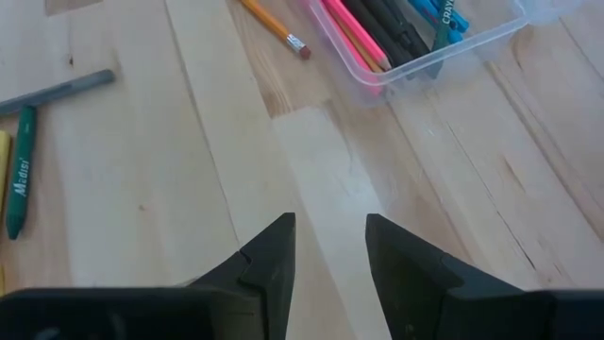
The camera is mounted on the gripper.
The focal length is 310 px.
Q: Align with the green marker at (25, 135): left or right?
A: Left.
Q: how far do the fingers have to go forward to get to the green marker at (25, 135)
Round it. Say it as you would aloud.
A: Ten centimetres.
